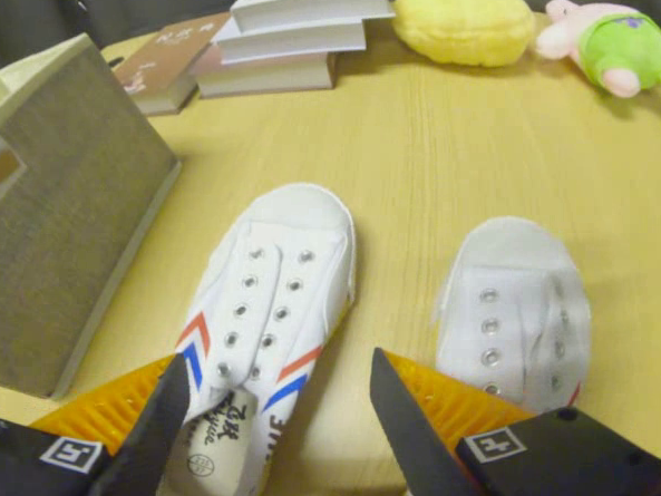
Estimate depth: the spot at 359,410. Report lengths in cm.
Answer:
18.9cm from the camera.
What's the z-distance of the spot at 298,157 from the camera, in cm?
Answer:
30.9cm or so.
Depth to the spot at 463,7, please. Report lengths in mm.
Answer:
Maybe 278mm.
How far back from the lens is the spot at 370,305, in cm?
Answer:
Depth: 22.7cm.
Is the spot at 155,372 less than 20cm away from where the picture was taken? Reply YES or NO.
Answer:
YES
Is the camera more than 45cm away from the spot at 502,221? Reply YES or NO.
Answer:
NO
